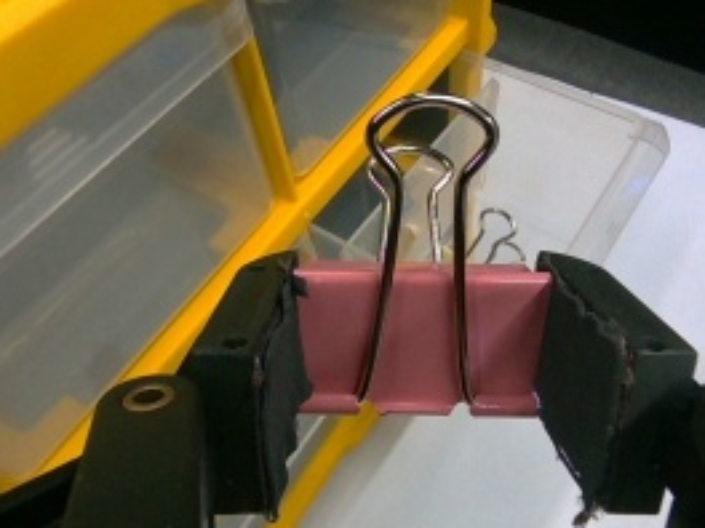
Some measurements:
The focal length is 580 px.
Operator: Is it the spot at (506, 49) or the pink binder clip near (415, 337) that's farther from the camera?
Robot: spot at (506, 49)
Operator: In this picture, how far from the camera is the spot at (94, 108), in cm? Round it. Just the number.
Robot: 11
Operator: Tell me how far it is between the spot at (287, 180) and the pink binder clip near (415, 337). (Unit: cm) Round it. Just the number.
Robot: 11
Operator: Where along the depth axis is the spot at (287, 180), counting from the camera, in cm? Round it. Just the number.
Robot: 19
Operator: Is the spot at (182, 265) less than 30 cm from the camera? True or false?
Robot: True.
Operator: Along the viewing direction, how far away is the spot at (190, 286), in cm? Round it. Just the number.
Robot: 18
